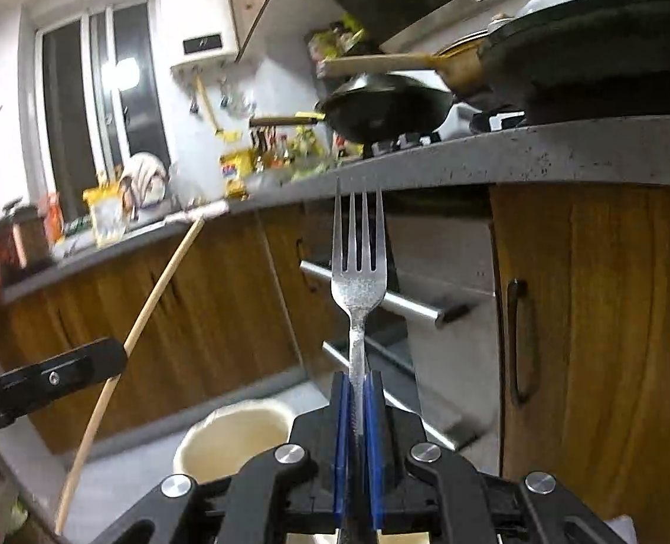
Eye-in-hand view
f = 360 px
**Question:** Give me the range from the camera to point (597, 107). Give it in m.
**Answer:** 0.177 m.

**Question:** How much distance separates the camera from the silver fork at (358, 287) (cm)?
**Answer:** The silver fork at (358, 287) sits about 16.1 cm away.

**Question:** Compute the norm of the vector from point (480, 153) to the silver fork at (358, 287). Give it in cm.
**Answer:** Approximately 19.8 cm.

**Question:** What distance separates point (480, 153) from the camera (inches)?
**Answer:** 11.1 in, roughly.

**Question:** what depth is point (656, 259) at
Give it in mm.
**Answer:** About 180 mm.

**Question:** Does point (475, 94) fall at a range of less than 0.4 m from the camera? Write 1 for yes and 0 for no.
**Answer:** 0

